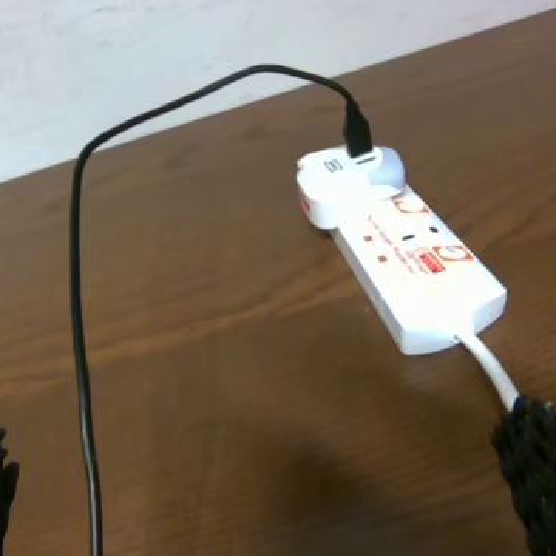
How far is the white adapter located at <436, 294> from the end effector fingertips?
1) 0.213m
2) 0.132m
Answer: 1) 0.213m
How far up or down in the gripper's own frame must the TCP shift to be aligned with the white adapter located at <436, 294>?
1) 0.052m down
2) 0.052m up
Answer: 1) 0.052m down
